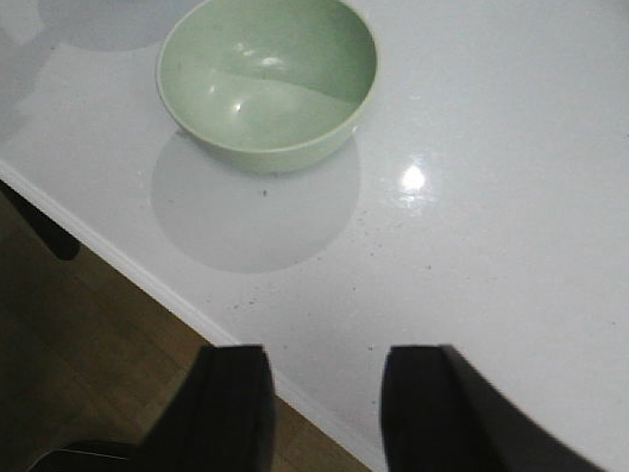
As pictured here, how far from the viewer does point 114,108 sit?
1.354ft

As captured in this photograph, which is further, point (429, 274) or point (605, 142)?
point (605, 142)

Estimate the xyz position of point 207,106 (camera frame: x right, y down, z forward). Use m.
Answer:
(-0.071, -0.086, 0.387)

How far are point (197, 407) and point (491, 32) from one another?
1.362 feet

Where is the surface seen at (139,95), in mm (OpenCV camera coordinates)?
(-124, -100, 417)

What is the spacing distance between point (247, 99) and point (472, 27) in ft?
0.581

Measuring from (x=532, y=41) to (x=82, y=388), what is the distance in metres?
0.974

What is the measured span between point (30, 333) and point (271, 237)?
37.31 inches

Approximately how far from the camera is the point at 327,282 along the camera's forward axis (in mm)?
349

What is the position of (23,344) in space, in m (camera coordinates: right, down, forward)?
(-0.555, 0.206, 1.125)

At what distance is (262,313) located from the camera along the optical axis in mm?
342

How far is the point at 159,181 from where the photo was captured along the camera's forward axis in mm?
385

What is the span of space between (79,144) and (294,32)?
0.165m

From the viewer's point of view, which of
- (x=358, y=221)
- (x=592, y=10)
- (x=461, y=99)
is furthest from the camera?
(x=592, y=10)

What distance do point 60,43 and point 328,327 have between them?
0.981ft

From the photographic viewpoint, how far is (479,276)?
1.143 feet

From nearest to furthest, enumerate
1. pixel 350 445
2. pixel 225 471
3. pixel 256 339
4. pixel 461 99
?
1. pixel 225 471
2. pixel 350 445
3. pixel 256 339
4. pixel 461 99

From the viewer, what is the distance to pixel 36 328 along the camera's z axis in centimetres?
113.8

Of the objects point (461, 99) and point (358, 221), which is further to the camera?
point (461, 99)

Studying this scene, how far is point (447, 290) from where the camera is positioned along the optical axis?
0.345 metres

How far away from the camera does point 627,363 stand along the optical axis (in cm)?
32.3

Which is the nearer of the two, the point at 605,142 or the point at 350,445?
the point at 350,445

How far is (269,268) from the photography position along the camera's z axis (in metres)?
0.354
